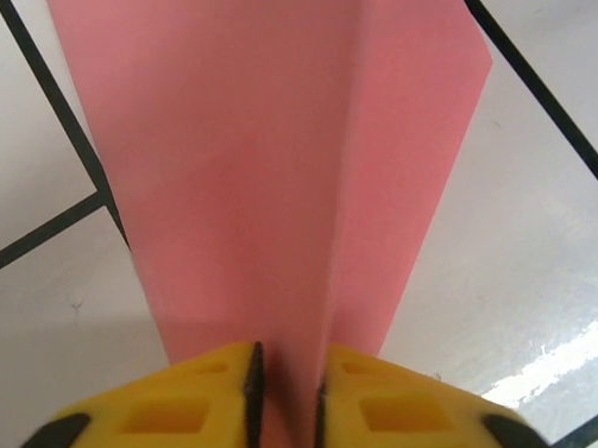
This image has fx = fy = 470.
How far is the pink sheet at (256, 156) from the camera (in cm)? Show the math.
True size ≈ 9.1 cm
Edges: (117, 203), (482, 82)
Size in the image = √((482 - 117)² + (203 - 82)²) = 385 px
Depth = focal length × true size / size in the image = 470 × 9.1 / 385 = 11.1 cm
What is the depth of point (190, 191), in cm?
10.9
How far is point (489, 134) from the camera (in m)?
0.110
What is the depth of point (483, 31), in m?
0.114
